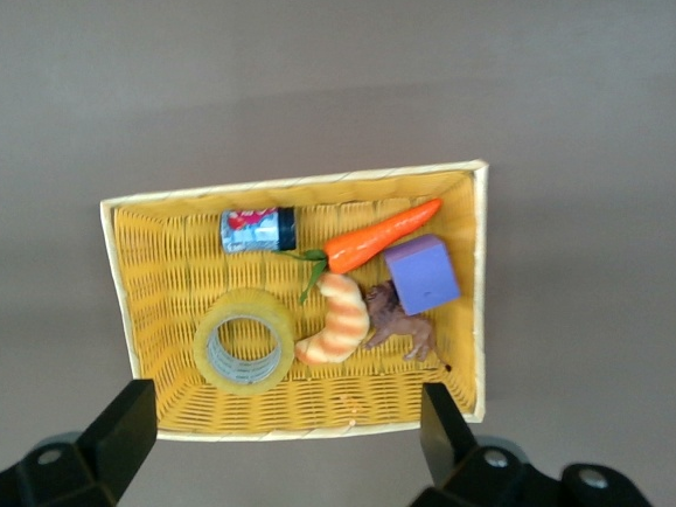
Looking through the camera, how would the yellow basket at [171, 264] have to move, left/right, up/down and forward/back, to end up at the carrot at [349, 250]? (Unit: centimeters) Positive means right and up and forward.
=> (+20.5, +1.8, -3.4)
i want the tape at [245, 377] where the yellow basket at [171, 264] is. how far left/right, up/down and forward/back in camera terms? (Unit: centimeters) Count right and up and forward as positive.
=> (-8.9, +12.7, +1.5)
